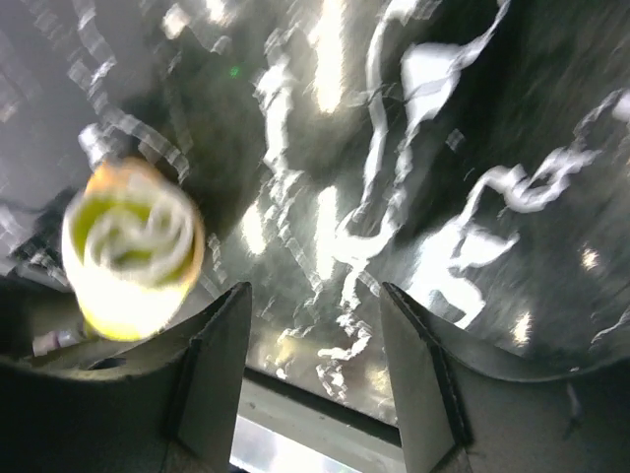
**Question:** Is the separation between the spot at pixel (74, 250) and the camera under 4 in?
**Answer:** No

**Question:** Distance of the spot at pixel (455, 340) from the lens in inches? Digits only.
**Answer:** 3.5

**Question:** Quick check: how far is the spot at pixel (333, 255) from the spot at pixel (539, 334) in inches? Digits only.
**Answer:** 3.5

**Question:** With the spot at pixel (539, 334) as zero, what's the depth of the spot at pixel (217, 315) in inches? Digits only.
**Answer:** -1.8

